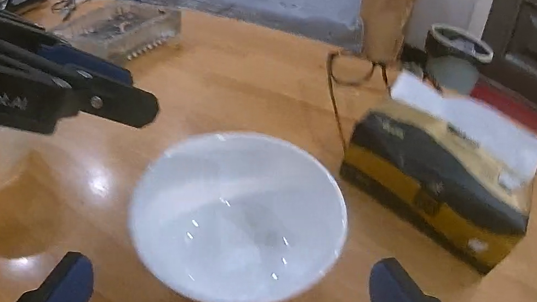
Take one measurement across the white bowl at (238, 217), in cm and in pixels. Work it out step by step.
Real size ≈ 11.8 cm
Opposite edges: (127, 220), (347, 220)
Size in pixels = 347 - 127 = 220 px
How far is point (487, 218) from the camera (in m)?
0.18
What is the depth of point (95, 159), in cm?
29.4
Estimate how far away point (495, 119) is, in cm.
20.8
